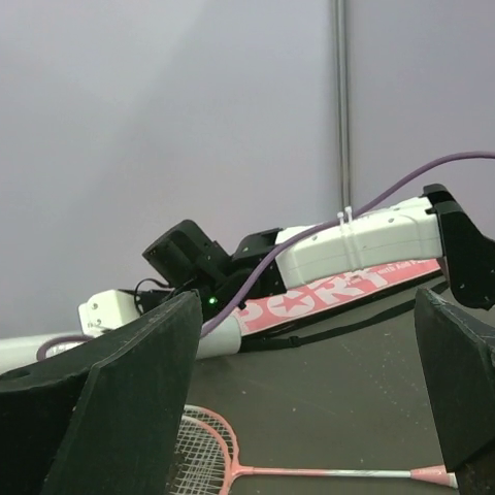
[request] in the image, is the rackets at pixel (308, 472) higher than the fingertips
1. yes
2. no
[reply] 2. no
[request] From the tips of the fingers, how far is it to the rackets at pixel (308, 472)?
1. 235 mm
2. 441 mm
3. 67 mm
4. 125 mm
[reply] 2. 441 mm
